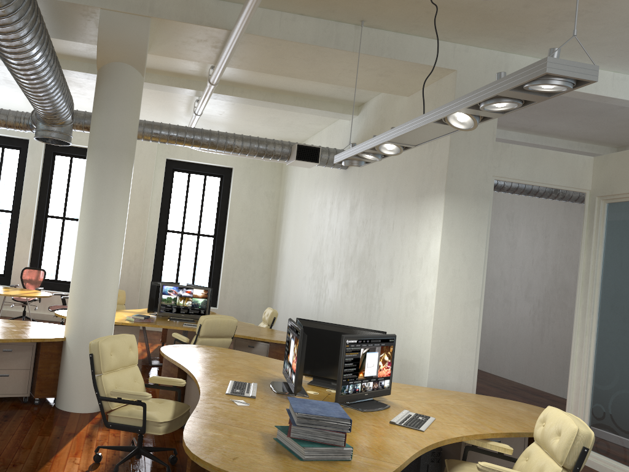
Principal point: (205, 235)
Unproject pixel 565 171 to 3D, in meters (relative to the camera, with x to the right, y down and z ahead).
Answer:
(4.10, -0.73, 6.20)

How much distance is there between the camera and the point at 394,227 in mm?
7058

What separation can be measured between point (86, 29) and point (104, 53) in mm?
610

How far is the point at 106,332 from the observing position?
5796 millimetres

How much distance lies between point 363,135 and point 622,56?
3.27 m

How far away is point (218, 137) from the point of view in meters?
8.49

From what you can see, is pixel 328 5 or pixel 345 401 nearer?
pixel 345 401

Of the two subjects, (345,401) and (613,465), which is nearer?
(345,401)

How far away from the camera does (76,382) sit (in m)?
5.66

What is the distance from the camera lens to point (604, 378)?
19.2 feet

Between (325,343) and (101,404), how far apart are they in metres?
2.01

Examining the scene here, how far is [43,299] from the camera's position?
12.0 meters

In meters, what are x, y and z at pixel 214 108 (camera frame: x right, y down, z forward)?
(0.15, -2.29, 9.77)

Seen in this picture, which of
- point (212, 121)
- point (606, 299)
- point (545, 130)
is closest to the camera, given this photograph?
point (606, 299)

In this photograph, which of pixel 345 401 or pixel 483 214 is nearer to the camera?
pixel 345 401

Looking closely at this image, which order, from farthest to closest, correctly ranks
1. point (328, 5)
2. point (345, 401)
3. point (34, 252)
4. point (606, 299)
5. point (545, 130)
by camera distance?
point (34, 252) → point (545, 130) → point (606, 299) → point (328, 5) → point (345, 401)

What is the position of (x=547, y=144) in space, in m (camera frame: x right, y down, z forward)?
(5.75, -1.54, 9.16)

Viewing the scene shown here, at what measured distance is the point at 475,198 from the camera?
604 centimetres

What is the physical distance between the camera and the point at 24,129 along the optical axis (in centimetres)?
878

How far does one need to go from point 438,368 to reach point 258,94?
15.6 ft

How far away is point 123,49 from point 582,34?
15.4ft

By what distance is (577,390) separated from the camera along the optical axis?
6.09 metres

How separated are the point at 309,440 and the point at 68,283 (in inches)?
400
